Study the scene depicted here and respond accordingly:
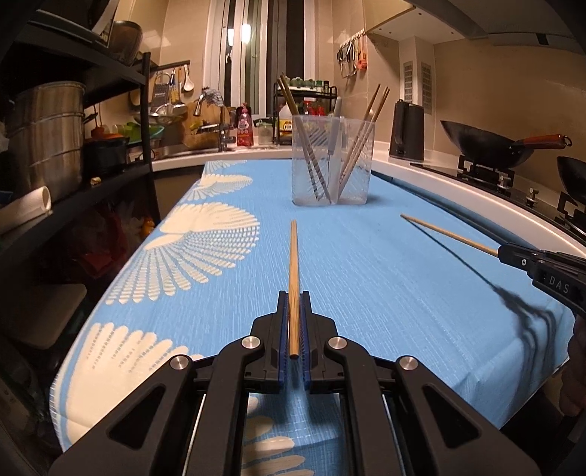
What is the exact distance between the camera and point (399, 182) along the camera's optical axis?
0.586 m

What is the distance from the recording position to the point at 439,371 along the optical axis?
0.334 feet

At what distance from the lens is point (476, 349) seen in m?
0.110

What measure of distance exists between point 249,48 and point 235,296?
174.9cm

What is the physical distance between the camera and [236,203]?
0.397 m

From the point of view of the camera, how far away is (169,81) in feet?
3.532

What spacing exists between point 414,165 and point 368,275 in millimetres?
592

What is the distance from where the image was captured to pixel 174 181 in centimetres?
86.7

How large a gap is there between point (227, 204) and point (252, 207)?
50 millimetres

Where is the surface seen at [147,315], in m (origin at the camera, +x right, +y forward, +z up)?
(-0.114, 0.146, -0.060)

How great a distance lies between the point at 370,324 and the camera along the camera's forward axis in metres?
0.148

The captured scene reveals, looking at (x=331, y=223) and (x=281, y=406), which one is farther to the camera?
(x=331, y=223)

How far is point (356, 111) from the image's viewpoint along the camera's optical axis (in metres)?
1.124

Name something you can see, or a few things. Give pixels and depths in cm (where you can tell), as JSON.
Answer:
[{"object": "wok", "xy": [485, 144]}, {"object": "clear plastic holder", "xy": [332, 161]}, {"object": "blue patterned tablecloth", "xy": [388, 266], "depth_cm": 21.7}, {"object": "wooden chopstick", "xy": [293, 281], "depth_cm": 15.5}]

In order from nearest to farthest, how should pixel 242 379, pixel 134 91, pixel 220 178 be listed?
pixel 242 379 < pixel 220 178 < pixel 134 91

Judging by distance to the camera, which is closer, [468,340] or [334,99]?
[468,340]

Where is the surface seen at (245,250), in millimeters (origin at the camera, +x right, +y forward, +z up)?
(-52, 251, -14)

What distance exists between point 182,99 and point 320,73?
0.951 meters
